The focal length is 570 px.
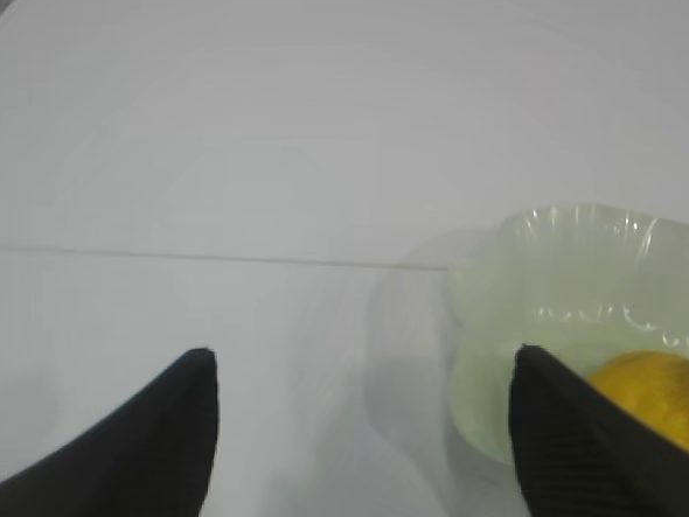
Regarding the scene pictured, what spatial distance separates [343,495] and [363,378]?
60mm

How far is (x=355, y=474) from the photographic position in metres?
0.266

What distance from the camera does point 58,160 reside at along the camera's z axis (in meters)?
0.390

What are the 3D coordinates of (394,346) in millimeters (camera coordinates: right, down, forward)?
(27, 48, 317)

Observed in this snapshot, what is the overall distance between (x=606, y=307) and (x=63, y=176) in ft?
1.146

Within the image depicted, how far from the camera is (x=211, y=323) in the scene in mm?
313

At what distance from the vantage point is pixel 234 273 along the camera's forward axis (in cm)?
33.9

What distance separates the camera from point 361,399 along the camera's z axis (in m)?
0.292

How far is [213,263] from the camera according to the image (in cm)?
34.3

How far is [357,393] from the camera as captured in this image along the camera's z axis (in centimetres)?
29.4

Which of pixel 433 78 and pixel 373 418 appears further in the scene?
pixel 433 78

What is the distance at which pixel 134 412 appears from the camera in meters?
0.092

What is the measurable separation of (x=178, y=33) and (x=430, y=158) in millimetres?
276

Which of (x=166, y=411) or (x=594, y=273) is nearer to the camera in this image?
(x=166, y=411)

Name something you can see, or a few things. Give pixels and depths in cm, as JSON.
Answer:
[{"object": "pear", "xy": [668, 395], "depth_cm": 23.8}]

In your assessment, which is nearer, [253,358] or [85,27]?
[253,358]

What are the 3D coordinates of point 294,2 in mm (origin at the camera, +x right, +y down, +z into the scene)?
(-54, -277, 615)

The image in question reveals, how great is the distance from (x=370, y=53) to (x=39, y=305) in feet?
1.251
